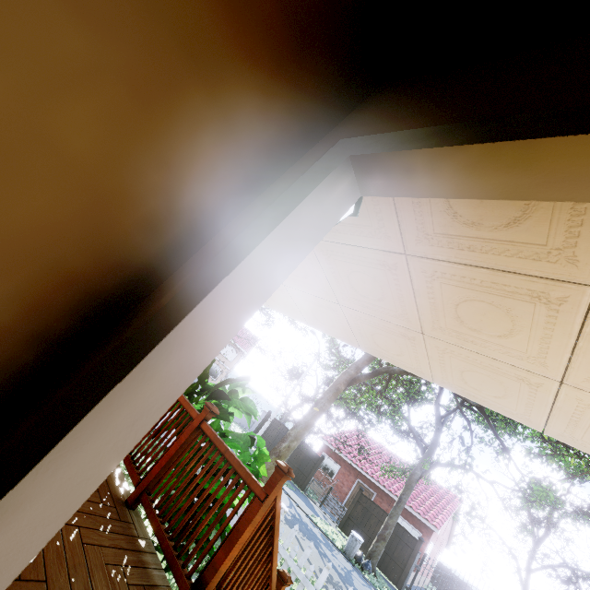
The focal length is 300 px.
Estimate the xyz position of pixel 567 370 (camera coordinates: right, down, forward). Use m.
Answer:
(1.81, 0.50, 1.96)

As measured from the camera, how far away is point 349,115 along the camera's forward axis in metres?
1.24

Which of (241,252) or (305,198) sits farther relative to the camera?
(305,198)

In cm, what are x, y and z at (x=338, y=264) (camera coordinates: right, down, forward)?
(42, -29, 281)

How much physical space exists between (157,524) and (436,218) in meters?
3.16

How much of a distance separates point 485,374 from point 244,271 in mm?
2691

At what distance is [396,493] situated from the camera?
2162cm

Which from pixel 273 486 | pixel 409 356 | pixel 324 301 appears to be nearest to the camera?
pixel 273 486

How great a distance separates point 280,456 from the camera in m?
9.15

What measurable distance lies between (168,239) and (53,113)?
360 millimetres

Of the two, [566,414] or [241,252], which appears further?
[566,414]

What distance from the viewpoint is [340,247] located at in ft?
8.50

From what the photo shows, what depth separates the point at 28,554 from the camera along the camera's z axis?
0.60m

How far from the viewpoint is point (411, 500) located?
851 inches

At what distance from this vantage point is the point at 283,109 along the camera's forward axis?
3.38ft

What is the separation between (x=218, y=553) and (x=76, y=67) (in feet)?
9.16

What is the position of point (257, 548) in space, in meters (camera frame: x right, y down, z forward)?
(-0.30, 2.06, 2.40)

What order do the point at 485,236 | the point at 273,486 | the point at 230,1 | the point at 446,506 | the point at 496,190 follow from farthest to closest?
the point at 446,506 > the point at 273,486 > the point at 485,236 > the point at 230,1 > the point at 496,190

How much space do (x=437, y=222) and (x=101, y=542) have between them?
3.14m

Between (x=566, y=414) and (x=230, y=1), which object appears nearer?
(x=230, y=1)

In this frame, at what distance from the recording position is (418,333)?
9.21 feet

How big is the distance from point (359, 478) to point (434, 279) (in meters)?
26.5

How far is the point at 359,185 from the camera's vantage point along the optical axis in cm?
101
